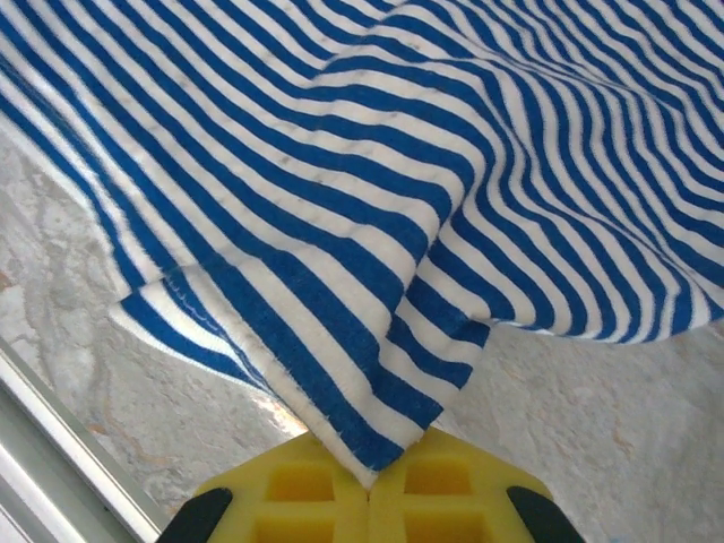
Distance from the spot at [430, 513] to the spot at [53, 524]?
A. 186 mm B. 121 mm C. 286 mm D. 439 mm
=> A. 186 mm
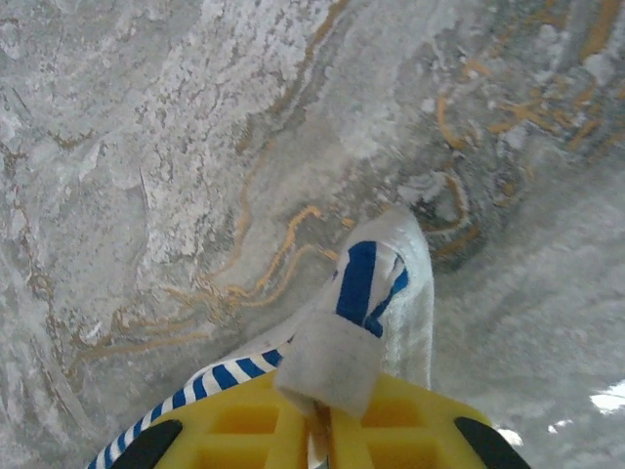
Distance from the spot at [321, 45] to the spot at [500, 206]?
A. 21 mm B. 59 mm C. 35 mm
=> B. 59 mm
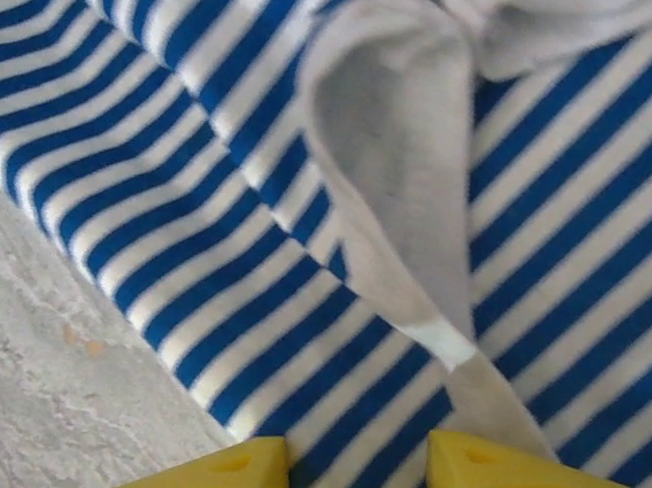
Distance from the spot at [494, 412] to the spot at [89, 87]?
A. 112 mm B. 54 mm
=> A. 112 mm
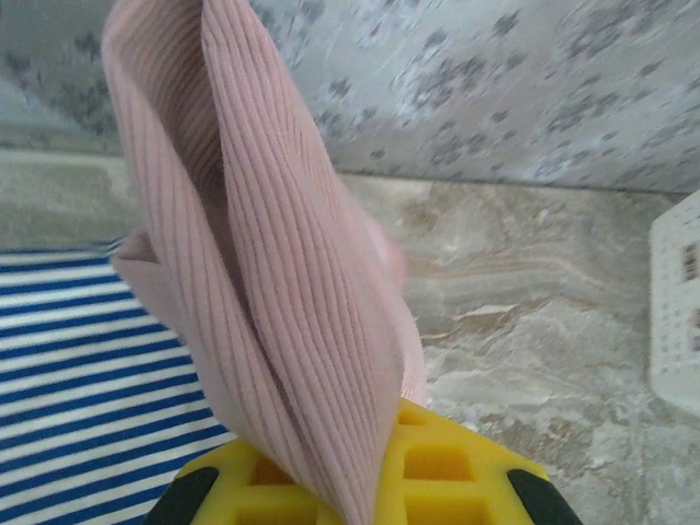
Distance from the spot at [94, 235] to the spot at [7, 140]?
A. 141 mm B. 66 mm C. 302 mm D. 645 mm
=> B. 66 mm
